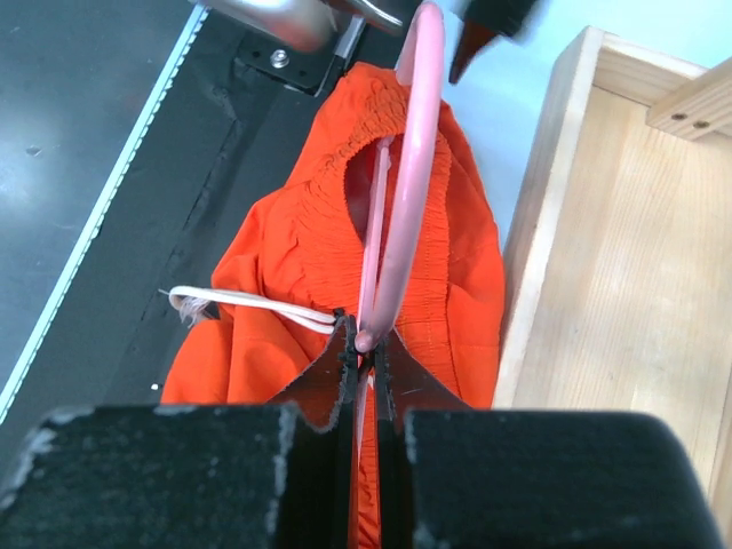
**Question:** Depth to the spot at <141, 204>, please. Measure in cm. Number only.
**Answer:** 34

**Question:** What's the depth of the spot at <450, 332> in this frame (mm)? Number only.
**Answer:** 319

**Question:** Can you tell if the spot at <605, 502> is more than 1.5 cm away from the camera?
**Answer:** Yes

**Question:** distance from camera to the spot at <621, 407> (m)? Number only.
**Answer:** 0.37

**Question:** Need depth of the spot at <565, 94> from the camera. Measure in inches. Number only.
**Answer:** 14

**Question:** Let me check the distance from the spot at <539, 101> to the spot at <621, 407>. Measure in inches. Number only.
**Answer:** 11

